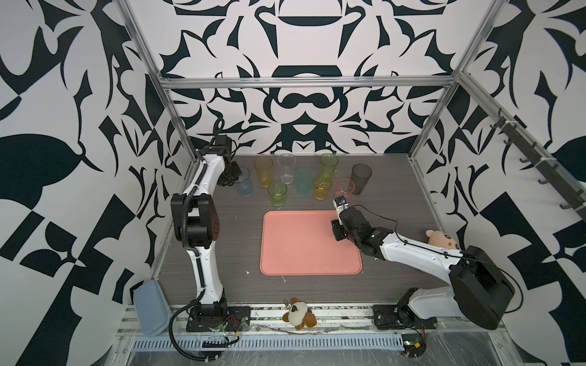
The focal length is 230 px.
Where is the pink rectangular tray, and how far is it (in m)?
(305, 245), 0.913 m
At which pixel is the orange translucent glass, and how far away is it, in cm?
(264, 164), 101.6 cm
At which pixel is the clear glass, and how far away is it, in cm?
(286, 161), 103.8 cm
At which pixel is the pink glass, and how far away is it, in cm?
(345, 187), 105.0 cm
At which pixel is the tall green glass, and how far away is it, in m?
(329, 161), 1.043 m
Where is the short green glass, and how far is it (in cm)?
(277, 191), 106.7 cm
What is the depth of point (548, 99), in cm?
62.0
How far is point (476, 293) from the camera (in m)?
0.426
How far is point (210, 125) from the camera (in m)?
1.144
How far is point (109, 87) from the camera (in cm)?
71.4
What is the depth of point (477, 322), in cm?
45.0
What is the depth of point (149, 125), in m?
0.918
